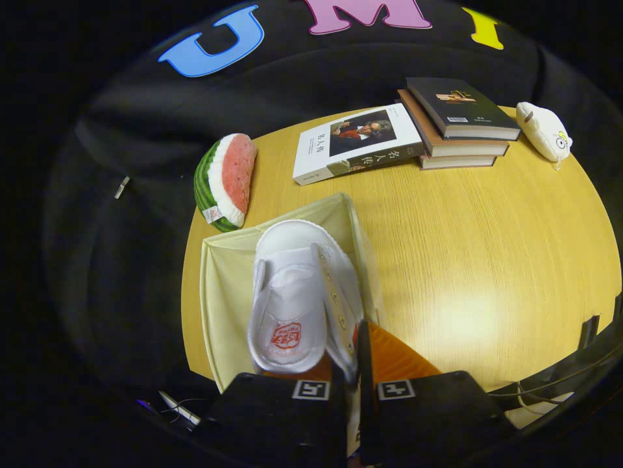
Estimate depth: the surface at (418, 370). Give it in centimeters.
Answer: Approximately 7.0 centimeters.
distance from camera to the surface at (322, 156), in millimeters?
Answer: Approximately 405 millimeters.
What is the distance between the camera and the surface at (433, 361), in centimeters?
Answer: Approximately 23.0 centimeters.
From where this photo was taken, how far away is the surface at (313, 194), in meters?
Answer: Approximately 0.438 meters.
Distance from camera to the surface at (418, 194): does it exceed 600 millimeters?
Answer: No.
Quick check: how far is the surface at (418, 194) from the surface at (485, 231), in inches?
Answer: Approximately 5.7 inches.
